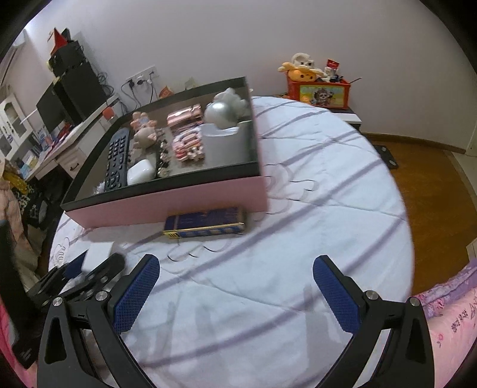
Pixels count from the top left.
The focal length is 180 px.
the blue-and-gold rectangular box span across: 0.9 inches.
